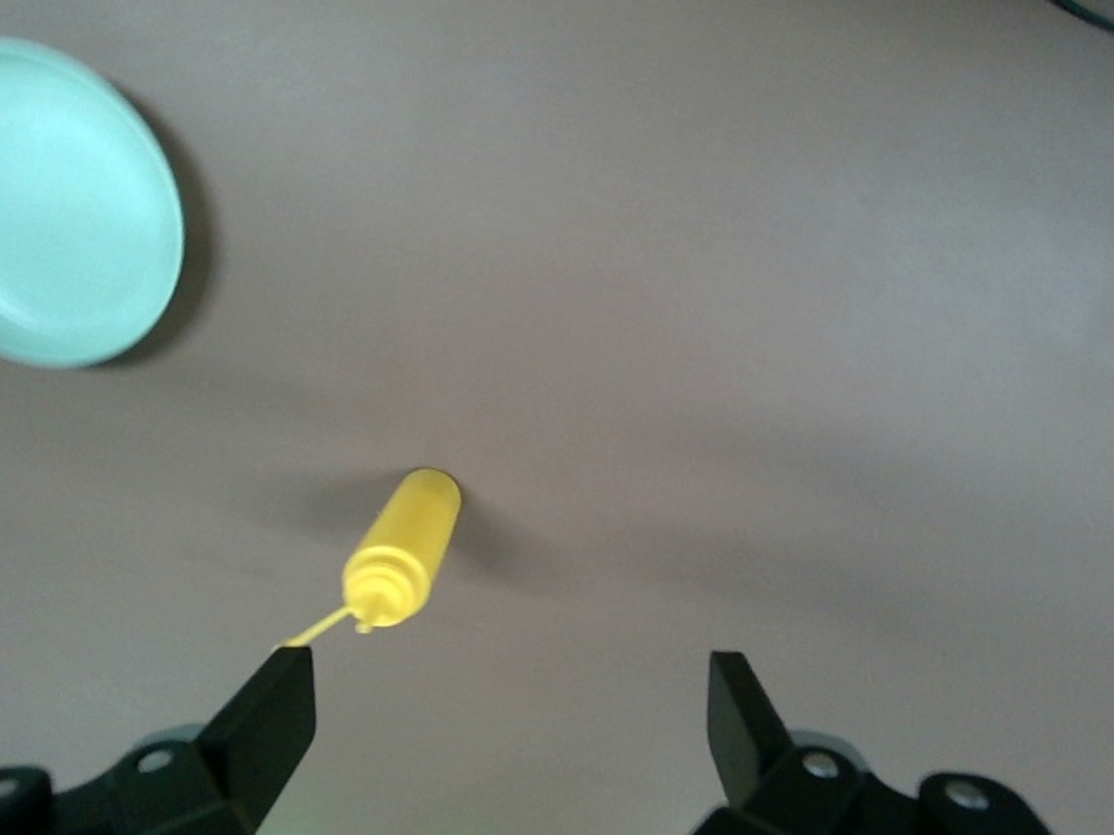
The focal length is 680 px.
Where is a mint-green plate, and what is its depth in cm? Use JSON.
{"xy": [91, 207], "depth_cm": 45.1}
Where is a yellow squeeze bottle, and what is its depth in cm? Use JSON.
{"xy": [389, 578], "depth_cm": 36.6}
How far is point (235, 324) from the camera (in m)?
0.48
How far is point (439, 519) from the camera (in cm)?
43.5
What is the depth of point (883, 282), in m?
0.46
